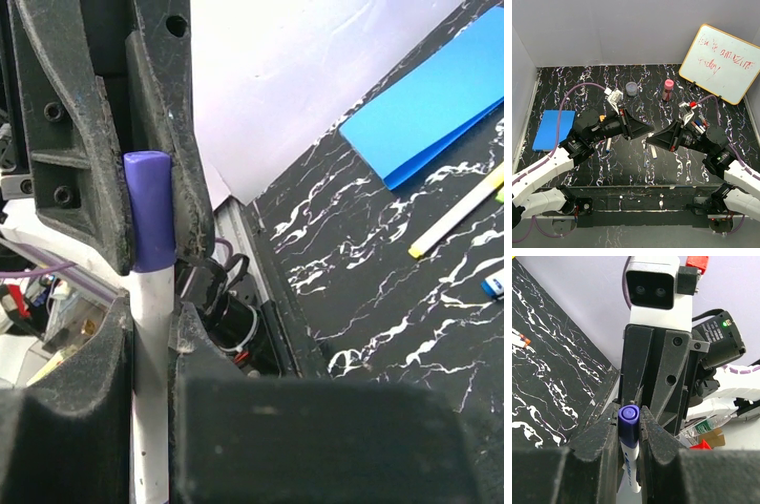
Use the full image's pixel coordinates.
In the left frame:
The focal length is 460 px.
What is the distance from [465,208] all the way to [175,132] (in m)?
0.403

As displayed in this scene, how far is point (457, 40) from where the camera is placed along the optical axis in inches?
24.12

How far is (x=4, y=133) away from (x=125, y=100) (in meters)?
0.189

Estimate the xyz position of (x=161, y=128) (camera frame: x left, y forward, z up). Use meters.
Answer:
(0.025, 0.122, 0.034)

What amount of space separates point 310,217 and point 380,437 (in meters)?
0.606

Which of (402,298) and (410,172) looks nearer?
(402,298)

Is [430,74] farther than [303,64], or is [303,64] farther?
[303,64]

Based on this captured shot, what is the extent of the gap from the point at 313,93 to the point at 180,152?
0.667 meters

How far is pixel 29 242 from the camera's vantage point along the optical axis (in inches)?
19.15

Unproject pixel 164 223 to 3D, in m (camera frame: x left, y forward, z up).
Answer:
(0.022, 0.113, 0.007)

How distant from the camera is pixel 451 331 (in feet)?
1.334

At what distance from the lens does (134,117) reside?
0.141m

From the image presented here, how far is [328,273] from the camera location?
54.7 centimetres

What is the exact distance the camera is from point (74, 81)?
0.123 meters

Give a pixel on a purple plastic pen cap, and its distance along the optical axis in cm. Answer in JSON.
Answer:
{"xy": [152, 210], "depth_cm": 11.1}

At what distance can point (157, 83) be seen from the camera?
5.07 inches

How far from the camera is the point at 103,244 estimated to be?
0.125m

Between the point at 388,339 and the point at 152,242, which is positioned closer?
the point at 152,242
